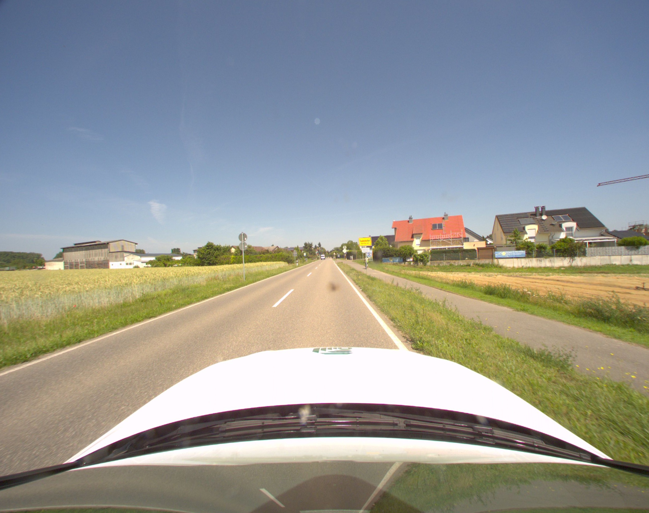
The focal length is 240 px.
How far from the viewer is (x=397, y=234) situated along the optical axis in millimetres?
56806

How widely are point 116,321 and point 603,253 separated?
172 feet

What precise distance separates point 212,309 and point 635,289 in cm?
2238

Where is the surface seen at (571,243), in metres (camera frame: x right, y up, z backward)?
(36.00, 1.71, -36.08)

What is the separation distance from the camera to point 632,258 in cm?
3304

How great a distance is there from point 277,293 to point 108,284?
6.58 m

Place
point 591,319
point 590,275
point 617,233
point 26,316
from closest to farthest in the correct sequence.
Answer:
point 591,319 → point 26,316 → point 590,275 → point 617,233

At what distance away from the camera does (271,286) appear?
44.7 feet

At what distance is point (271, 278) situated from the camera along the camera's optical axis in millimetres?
19344

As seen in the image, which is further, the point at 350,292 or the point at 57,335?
the point at 350,292

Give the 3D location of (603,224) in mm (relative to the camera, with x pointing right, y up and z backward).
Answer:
(48059, 5321, -42540)

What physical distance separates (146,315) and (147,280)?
16.7 feet

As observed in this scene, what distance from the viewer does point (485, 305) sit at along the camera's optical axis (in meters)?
8.89

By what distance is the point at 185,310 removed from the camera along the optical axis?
7893 mm

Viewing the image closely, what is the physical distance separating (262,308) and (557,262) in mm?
46394

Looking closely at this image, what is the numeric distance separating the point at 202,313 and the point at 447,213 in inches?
2278

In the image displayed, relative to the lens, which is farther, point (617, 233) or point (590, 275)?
point (617, 233)

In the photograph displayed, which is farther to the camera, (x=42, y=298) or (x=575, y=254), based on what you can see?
(x=575, y=254)

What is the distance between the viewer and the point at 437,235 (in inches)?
2055

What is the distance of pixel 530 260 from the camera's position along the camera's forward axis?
3766cm

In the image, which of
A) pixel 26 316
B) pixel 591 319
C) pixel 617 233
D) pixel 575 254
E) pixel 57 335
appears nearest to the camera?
pixel 57 335

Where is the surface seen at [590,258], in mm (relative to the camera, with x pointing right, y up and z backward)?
(37495, -479, -34800)

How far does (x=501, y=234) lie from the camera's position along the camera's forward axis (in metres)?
52.2
